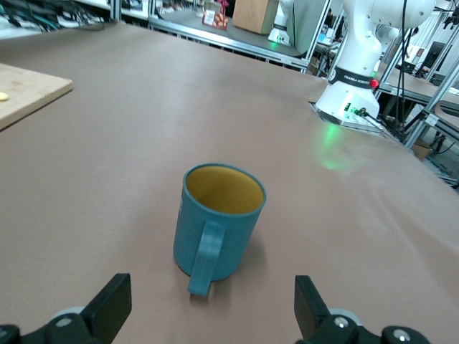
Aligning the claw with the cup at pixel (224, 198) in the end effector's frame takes 0.2 cm to the right and 2.3 cm up.
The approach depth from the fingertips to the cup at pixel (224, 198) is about 14.5 cm.
